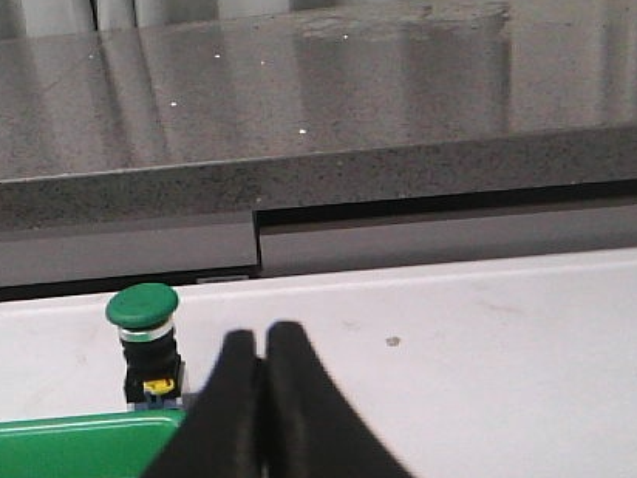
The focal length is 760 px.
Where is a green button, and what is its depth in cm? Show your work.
Position in the image: (139, 308)
Opposite edges: (107, 307), (177, 307)
Size in pixels = 177 - 107 = 70 px
Real size ≈ 3.7 cm
Depth = focal length × real size / size in pixels = 760 × 3.7 / 70 = 40.2 cm
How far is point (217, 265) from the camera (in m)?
0.572
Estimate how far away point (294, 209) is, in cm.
56.3
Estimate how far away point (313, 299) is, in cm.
53.1
